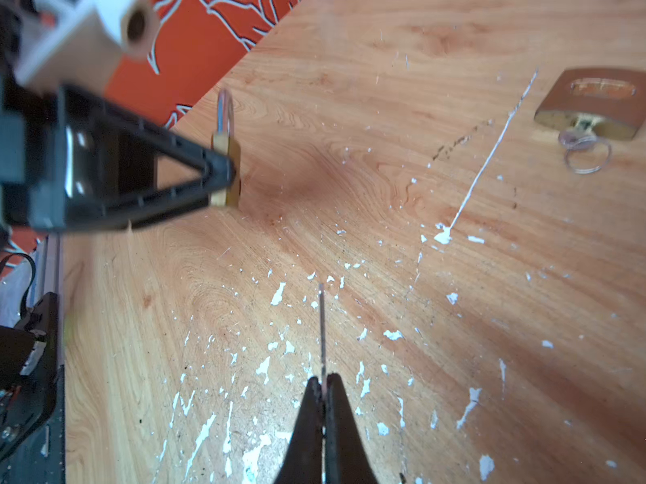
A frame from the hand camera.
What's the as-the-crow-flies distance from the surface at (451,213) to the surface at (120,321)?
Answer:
36.0cm
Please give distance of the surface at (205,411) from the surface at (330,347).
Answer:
11.0cm
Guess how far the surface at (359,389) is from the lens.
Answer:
17.6cm
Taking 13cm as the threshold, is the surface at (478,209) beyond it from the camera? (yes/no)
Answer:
Yes
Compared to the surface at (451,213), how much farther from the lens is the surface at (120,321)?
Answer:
10.7cm
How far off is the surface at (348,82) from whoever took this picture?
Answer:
35.2cm
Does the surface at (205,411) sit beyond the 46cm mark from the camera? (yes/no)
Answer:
No
